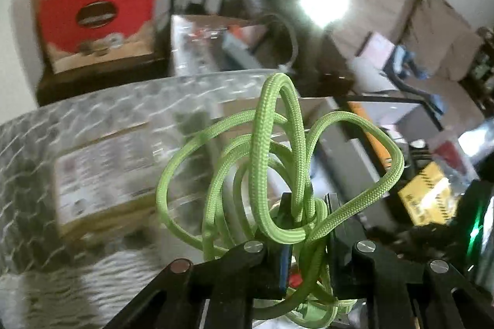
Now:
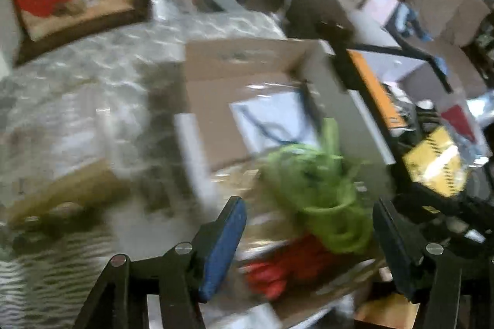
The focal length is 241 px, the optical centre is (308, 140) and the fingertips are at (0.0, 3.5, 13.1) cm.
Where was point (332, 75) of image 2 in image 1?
[336, 127]
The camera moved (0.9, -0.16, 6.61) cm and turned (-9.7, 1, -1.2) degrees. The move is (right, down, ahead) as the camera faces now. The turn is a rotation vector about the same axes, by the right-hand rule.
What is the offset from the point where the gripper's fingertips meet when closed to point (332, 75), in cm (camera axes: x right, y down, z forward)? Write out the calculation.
Same point in image 1: (336, 127)
Lens distortion: too large to triangulate
Estimated depth ≈ 27.7 cm
Right of the camera ≈ 2.8 cm
Down from the camera ≈ -7.7 cm
Offset = (right, down, depth) − fingertips = (2.8, -7.7, 27.7) − (0.0, 3.5, 13.1) = (2.8, -11.2, 14.6) cm
Between the fingers? no
